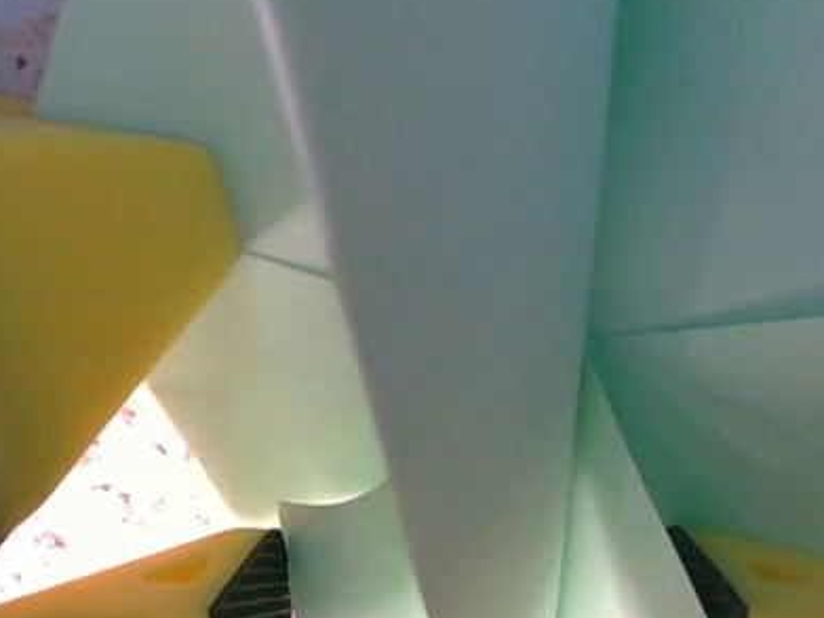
The Euclidean distance from the gripper fingertips to the creased mint-green paper plane located at (709, 64) is 6.0 cm.
